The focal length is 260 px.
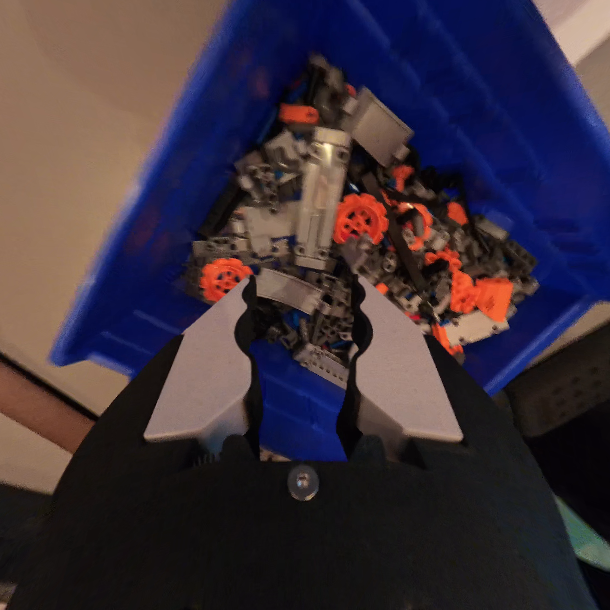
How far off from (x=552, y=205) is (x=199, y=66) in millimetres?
190

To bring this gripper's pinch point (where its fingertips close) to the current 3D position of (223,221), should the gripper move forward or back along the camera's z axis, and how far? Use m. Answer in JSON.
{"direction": "forward", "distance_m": 0.027}

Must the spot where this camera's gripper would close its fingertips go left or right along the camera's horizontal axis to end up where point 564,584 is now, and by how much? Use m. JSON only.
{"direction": "right", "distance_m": 0.041}

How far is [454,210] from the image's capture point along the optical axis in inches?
7.47

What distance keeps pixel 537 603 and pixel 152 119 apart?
0.244 meters

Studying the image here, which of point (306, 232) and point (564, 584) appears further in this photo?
point (306, 232)

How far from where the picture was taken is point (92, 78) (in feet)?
0.503

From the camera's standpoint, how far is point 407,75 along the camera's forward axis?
5.20 inches

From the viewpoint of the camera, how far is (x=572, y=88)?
0.096m

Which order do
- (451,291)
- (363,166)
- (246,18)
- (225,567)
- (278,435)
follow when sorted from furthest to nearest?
(451,291) → (363,166) → (278,435) → (246,18) → (225,567)

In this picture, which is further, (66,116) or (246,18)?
(66,116)

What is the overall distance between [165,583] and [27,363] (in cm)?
27.0

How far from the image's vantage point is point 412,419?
2.54 inches

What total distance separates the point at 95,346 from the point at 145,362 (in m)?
0.023

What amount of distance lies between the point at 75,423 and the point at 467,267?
1.194 feet

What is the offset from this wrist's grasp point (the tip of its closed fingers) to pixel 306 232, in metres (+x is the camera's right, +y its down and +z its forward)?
(0.001, -0.035, 0.026)

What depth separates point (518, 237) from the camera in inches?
7.61

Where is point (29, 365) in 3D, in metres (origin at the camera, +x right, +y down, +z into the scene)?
(-0.228, 0.050, 0.212)

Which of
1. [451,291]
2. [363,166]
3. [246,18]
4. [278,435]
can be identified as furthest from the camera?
[451,291]

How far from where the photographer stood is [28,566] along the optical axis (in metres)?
0.188

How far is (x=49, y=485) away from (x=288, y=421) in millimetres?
229

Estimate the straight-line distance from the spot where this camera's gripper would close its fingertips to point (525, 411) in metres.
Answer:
0.319

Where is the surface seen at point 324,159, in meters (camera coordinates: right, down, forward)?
(0.012, -0.090, 0.159)

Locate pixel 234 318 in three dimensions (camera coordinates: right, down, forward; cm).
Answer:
(-2.7, 0.5, 9.9)

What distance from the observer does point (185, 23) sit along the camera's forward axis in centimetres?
15.0

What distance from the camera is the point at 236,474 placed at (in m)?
0.050

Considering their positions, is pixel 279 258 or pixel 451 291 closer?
pixel 279 258
